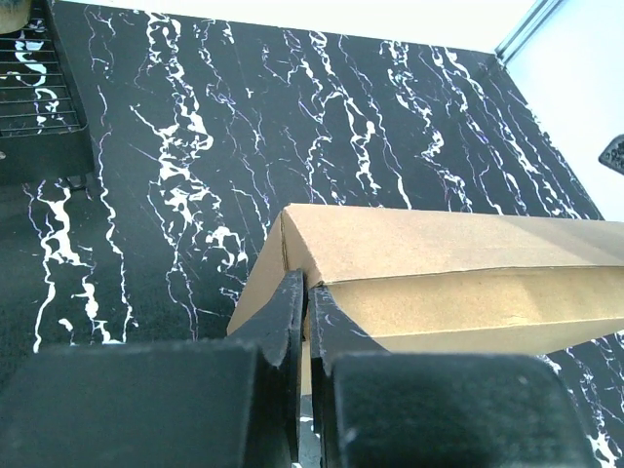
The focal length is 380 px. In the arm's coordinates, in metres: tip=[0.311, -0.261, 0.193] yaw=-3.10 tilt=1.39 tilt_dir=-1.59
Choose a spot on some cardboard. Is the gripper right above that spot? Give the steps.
Cardboard: at (514, 265)
Where the gripper would land: (308, 286)
Offset right in the picture ≈ 0.092 m
Offset up in the picture ≈ 0.016 m
Picture right, in the arm's axes = (cos(yaw), sin(yaw)) = (cos(-3.10), sin(-3.10)) = (-0.999, -0.042)
Picture up, in the arm's axes = (-sin(yaw), cos(yaw)) = (0.042, -0.999)
Move = offset right × picture right + offset up × picture up = 0.092 × (-0.999, -0.042) + 0.016 × (0.042, -0.999) = (-0.091, -0.020) m
New position = tip + move = (0.311, -0.261) + (-0.091, -0.020) = (0.220, -0.281) m
Length of the move = √((-0.091)² + (-0.020)²) = 0.093 m
Lined up (within 0.02 m)? 0.093 ≥ 0.02, so no
